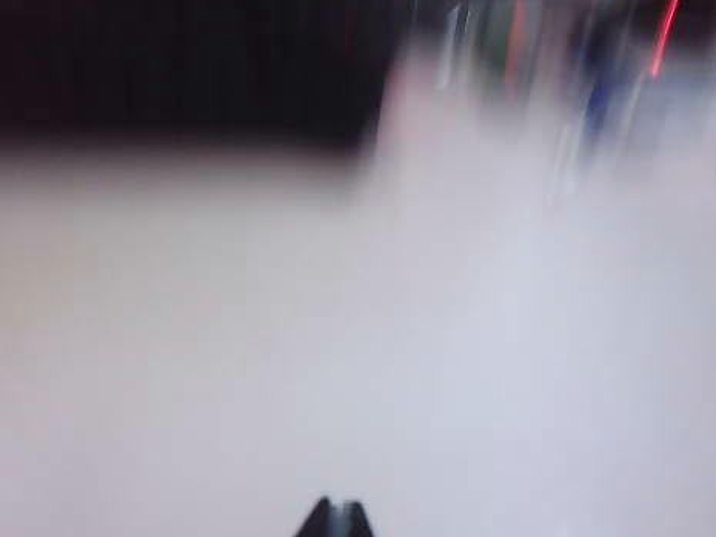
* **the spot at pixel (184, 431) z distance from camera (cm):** 30
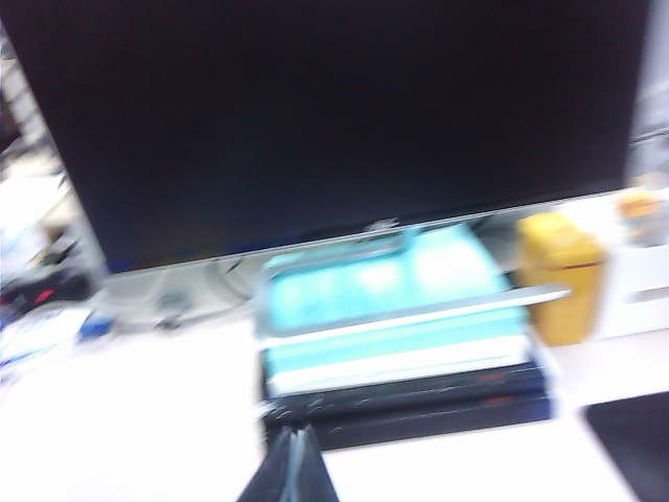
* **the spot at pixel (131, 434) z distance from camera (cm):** 51
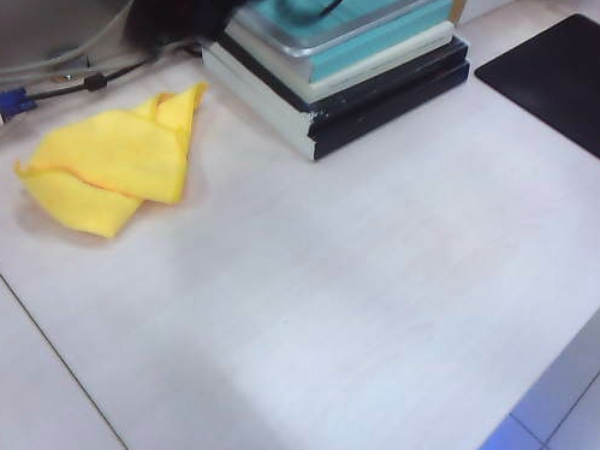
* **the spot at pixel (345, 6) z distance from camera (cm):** 65
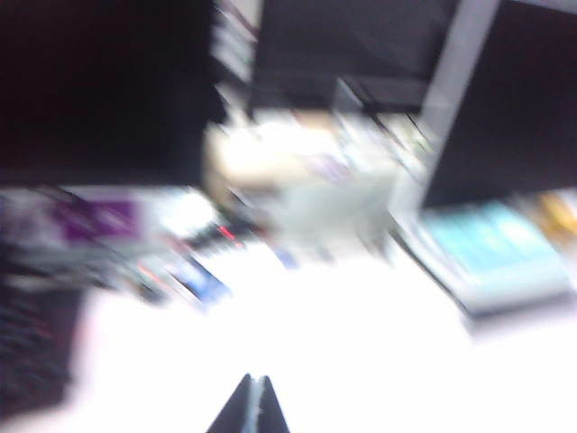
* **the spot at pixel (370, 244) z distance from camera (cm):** 84
